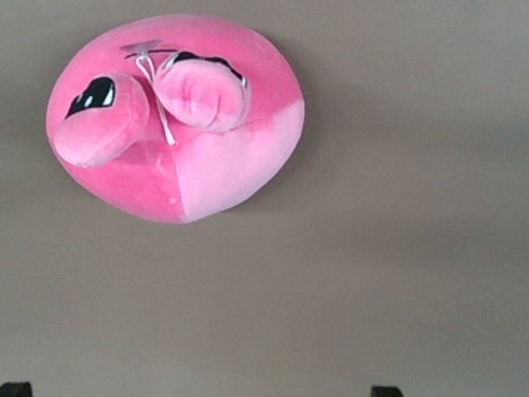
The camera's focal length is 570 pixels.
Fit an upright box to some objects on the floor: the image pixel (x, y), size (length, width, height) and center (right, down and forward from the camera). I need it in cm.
pink plush toy: [173, 118]; [15.9, 13.3, 19.5]; [-5.6, -5.8, 39.6] cm

